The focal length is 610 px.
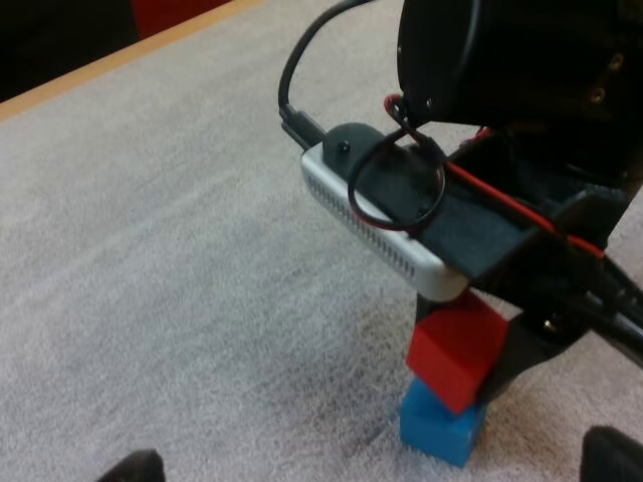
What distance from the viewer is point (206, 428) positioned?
1.237ft

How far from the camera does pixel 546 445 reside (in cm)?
34.0

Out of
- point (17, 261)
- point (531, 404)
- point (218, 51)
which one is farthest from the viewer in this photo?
point (218, 51)

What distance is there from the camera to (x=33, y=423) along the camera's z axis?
0.389 m

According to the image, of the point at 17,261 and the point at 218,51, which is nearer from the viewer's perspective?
the point at 17,261

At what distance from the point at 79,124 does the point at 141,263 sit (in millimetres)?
246

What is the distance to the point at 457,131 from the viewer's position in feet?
1.745

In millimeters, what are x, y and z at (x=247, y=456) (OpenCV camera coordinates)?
(-51, 120, 360)

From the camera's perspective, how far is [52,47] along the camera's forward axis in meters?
0.866

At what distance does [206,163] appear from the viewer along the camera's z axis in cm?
54.6

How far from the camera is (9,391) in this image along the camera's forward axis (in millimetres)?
404

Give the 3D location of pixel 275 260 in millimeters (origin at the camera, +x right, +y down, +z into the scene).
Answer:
(-44, 6, 453)

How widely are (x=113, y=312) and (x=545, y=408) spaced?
29.6cm

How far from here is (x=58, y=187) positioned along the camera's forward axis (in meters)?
0.562

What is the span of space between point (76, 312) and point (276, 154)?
0.209 meters

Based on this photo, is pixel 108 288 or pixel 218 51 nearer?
pixel 108 288

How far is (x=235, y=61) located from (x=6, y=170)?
9.98 inches
